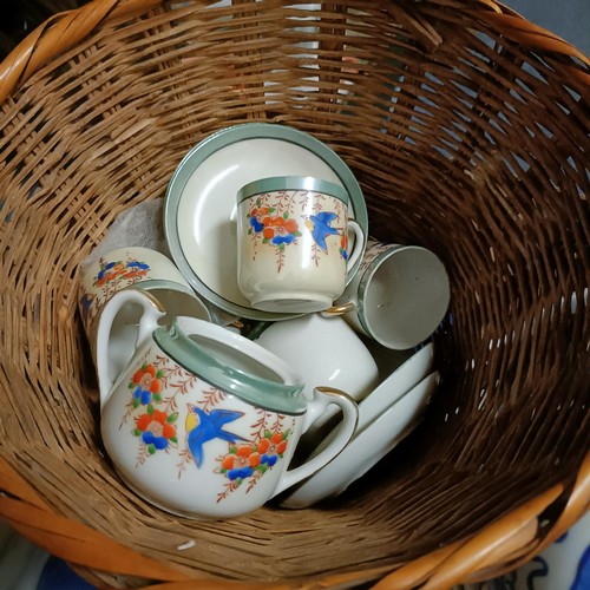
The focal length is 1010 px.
**Question:** Could you tell me the width of the white saucer at [218, 208]? I need it in cm. A rough figure will do.
**Answer:** 12 cm

**Question:** If I'm looking through this camera, how far away is the white saucer at [218, 208]? I need it in cm. A rough figure will do.
**Answer:** That's 61 cm.

